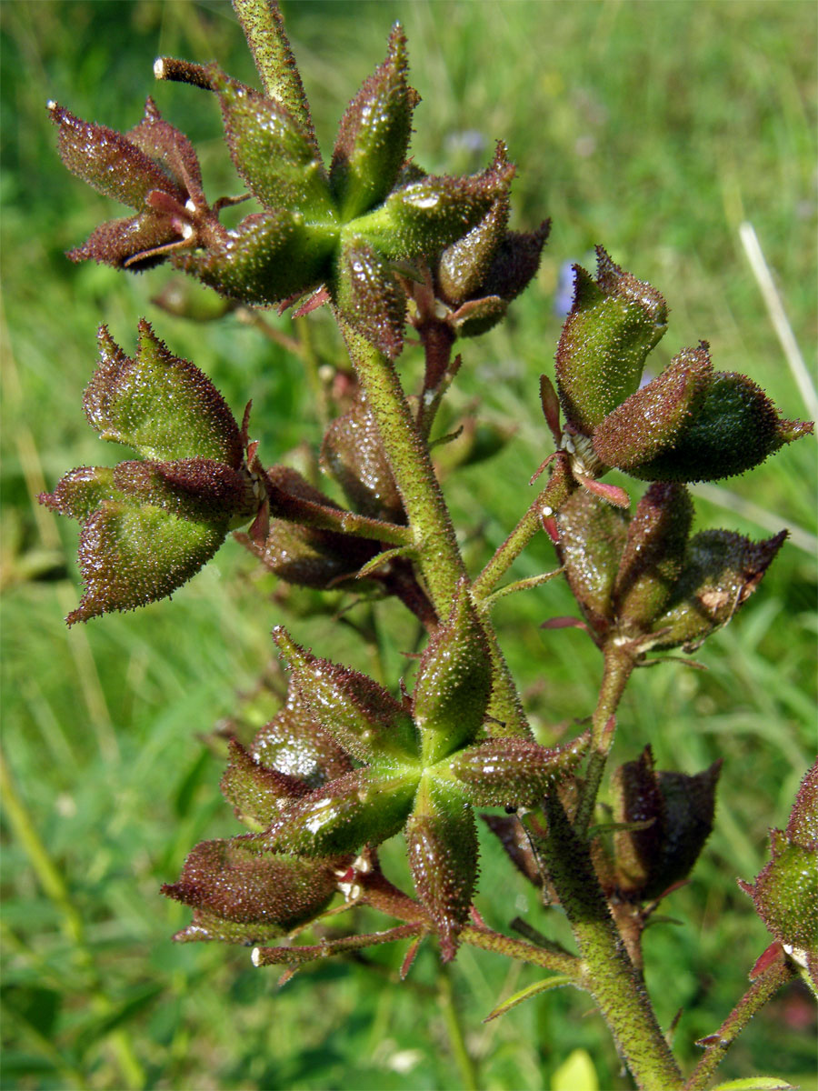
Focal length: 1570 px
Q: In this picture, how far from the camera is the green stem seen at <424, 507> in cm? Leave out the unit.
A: 11.6
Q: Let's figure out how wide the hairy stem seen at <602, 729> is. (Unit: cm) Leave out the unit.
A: 0.2
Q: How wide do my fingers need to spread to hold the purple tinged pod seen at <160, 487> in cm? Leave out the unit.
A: 1.4
